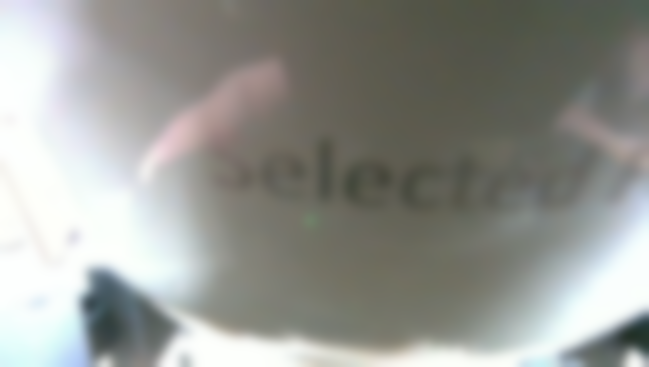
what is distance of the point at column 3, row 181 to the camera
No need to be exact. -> roughly 113 cm
